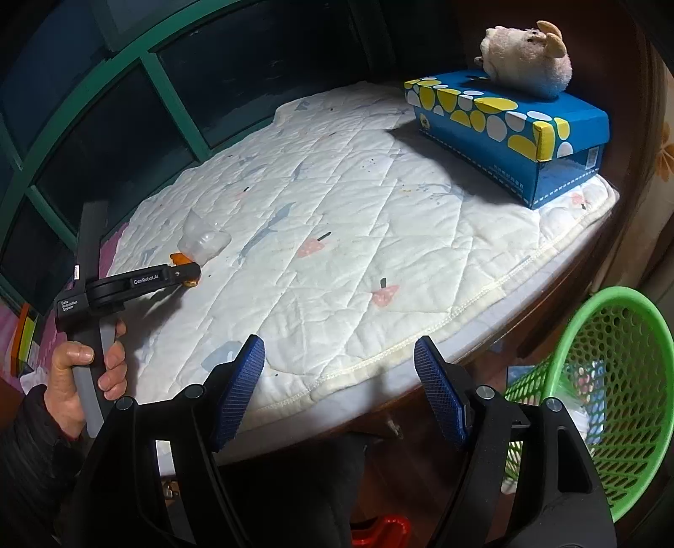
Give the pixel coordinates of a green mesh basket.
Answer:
[611, 380]

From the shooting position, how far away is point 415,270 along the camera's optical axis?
0.194 metres

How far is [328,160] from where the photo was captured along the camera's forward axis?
35.6cm

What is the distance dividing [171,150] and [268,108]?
31.8cm

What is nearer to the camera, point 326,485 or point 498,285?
point 498,285

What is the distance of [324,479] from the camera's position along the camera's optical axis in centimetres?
23.3

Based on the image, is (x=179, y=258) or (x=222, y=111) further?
(x=222, y=111)

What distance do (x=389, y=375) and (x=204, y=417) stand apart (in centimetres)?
12.3

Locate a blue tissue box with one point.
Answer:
(509,131)

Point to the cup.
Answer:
(204, 240)

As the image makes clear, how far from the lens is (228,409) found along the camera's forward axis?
0.237 feet

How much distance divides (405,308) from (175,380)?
0.222 meters

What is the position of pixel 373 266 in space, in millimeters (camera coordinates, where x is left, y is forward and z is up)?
(-28, 210, 5)

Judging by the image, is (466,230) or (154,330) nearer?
(466,230)

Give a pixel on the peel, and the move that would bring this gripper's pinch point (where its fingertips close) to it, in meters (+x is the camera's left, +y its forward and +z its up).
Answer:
[179, 258], offset (0.189, 0.134, 0.052)

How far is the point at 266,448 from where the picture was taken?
0.150 m

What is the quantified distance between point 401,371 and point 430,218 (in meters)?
0.137

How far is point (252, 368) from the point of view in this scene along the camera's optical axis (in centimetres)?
10.2

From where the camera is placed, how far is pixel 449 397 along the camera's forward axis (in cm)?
7.4

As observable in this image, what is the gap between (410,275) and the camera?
7.59 inches

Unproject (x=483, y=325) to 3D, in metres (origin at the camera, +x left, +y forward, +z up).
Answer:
(-0.100, 0.157, -0.037)

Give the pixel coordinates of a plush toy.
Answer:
(526,59)
